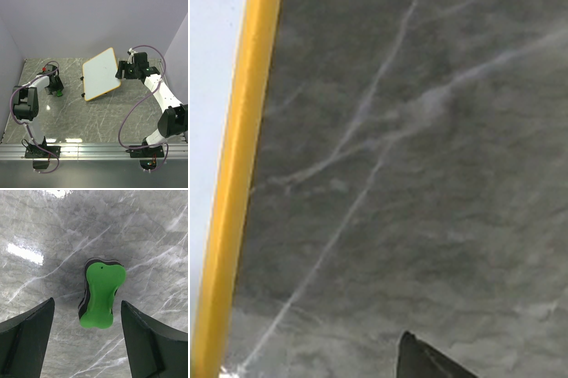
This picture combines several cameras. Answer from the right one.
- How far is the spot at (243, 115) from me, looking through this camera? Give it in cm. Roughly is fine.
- About 15 centimetres.
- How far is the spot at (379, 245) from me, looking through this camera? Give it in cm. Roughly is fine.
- About 34 centimetres.
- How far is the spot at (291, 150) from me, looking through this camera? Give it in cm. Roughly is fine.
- About 35 centimetres.
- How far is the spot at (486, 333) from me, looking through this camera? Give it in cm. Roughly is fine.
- About 33 centimetres.
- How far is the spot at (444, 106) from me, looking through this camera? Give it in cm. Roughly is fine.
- About 34 centimetres.
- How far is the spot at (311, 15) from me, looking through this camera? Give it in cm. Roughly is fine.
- About 35 centimetres.
